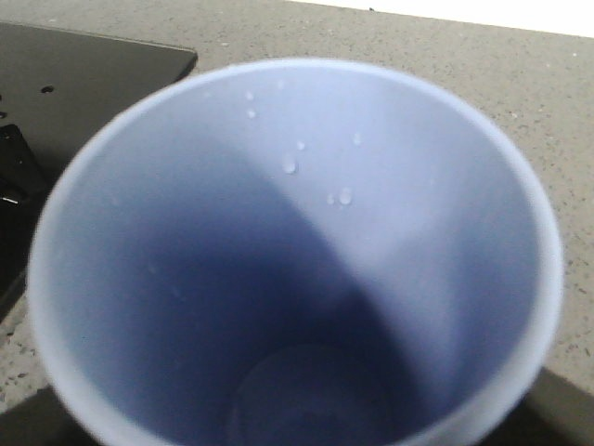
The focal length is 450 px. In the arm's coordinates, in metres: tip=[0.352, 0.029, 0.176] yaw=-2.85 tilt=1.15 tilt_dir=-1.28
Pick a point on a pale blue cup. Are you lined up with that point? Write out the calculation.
Pale blue cup: at (302, 253)
Spot straight below the gripper: (302, 404)
Gap right in the picture ≈ 0.001 m
Gap up in the picture ≈ 0.030 m
Picture right, in the arm's axes = (cos(yaw), sin(yaw)) = (cos(-2.85), sin(-2.85)) = (-0.958, -0.287)
Picture up, in the arm's axes = (-sin(yaw), cos(yaw)) = (0.287, -0.958)
Move = gap right × picture right + gap up × picture up = 0.001 × (-0.958, -0.287) + 0.030 × (0.287, -0.958) = (0.008, -0.029) m
Goal = tip + move = (0.352, 0.029) + (0.008, -0.029) = (0.360, 0.000) m
Length of the move = √(0.008² + (-0.029)²) = 0.030 m
Lined up (within 0.02 m)? 0.030 ≥ 0.02, so no
